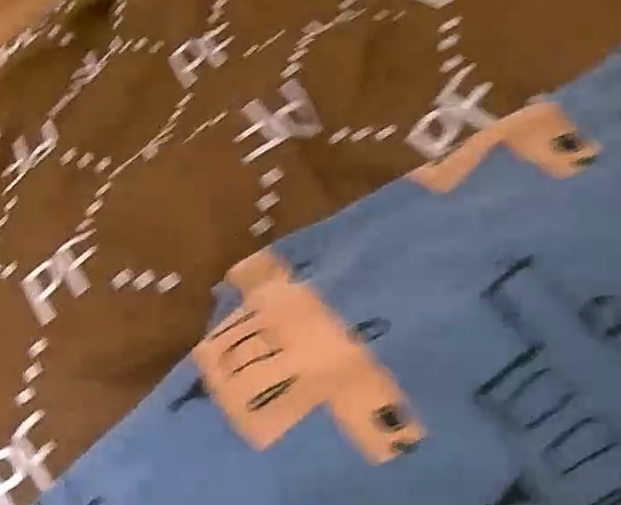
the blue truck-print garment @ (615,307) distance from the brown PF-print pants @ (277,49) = 19.8 centimetres
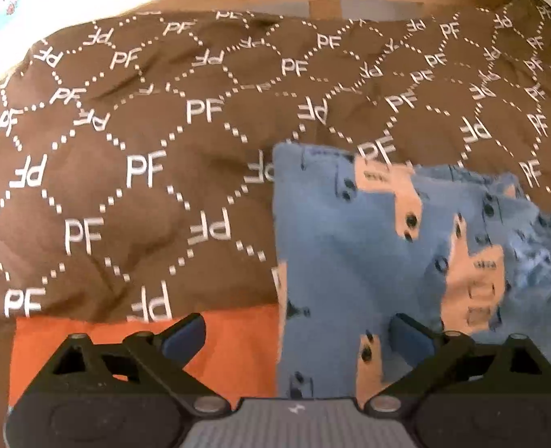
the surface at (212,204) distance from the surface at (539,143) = 32.1 centimetres
